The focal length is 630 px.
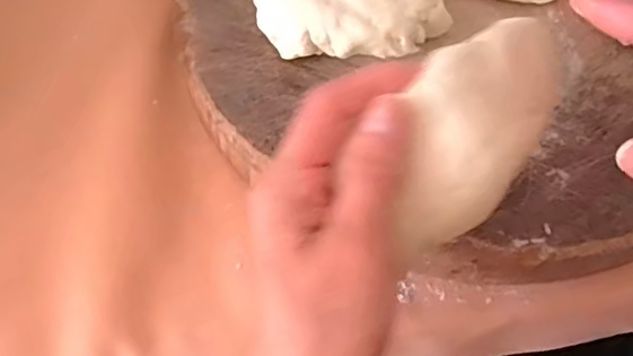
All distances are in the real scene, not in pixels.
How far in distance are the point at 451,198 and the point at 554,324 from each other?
0.608 ft

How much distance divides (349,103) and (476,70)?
51 millimetres

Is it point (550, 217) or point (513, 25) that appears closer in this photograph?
point (513, 25)

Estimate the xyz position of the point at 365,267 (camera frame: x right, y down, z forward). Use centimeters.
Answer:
(1.6, 2.8, 20.8)

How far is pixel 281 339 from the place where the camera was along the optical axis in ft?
0.70

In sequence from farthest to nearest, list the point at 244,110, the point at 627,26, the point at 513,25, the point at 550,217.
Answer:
the point at 244,110, the point at 550,217, the point at 513,25, the point at 627,26

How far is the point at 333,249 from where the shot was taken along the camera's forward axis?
0.21 meters

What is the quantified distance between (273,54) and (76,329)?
170 millimetres

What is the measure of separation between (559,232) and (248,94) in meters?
0.17

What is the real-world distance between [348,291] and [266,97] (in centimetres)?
15.9

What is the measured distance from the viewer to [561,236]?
0.971 ft

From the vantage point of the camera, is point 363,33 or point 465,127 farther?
point 363,33

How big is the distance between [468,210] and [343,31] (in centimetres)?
13.3

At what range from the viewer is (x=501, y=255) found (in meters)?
0.30

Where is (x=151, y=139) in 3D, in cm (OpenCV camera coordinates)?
(-9.1, -2.3, 36.1)

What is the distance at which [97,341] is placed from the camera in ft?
1.02

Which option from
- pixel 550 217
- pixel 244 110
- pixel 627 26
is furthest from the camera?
pixel 244 110

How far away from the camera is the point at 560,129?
1.068ft

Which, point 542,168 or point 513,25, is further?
point 542,168

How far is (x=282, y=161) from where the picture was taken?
0.22 meters

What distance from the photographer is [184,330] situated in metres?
0.32

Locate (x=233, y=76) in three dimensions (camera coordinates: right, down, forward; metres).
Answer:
(-0.044, -0.056, 0.345)

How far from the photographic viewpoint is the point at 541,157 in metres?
0.32
